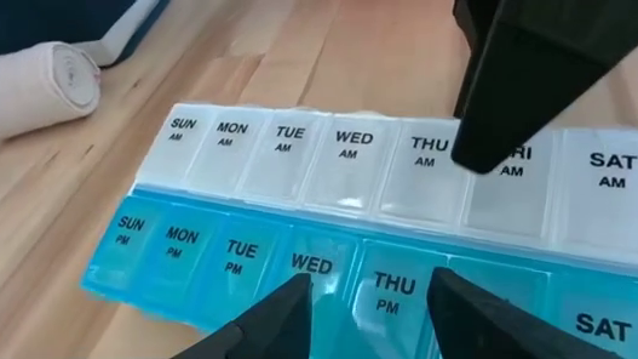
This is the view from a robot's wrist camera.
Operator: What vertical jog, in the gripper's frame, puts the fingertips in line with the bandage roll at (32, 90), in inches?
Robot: up by 2.0 inches
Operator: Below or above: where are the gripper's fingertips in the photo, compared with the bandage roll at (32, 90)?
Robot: below
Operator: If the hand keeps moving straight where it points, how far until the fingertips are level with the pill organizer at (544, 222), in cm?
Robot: approximately 1.1 centimeters
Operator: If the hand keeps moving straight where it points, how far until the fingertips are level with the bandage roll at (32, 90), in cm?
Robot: approximately 14.5 centimeters
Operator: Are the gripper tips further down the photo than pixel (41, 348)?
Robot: no
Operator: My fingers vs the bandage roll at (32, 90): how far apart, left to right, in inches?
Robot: left by 7.6 inches
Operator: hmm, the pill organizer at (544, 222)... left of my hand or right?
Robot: right
